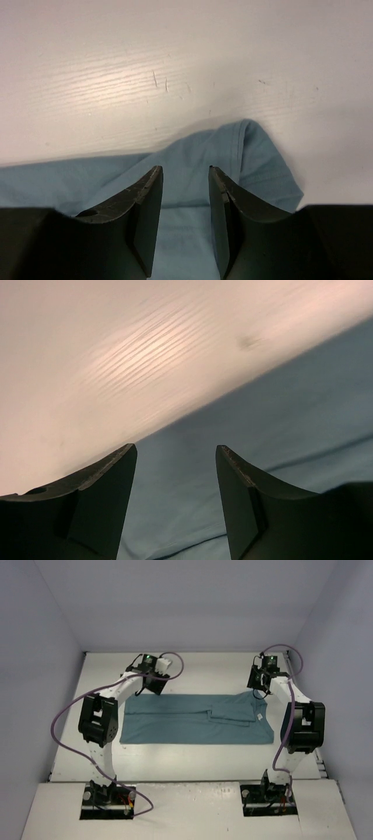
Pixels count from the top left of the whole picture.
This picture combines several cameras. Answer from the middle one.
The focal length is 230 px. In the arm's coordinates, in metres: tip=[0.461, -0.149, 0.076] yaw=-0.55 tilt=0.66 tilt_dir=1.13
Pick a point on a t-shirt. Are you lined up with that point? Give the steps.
T-shirt: at (303, 431)
Where the gripper would land if lowered vertically: (182, 429)
Offset right in the picture ≈ 0.101 m
Offset up in the picture ≈ 0.002 m
Picture right, in the arm's axes = (cos(yaw), sin(yaw)) = (cos(-0.55), sin(-0.55)) = (0.853, -0.523)
Picture up, in the arm's axes = (-sin(yaw), cos(yaw)) = (0.523, 0.853)
Move = offset right * picture right + offset up * picture up = 0.101 * (0.853, -0.523) + 0.002 * (0.523, 0.853) = (0.087, -0.051) m
New position = tip + move = (0.461, -0.149) + (0.087, -0.051) = (0.548, -0.200) m
Distance to move = sqrt(0.087^2 + (-0.051)^2) = 0.101 m
Lined up (within 0.02 m)? 0.101 >= 0.02, so no
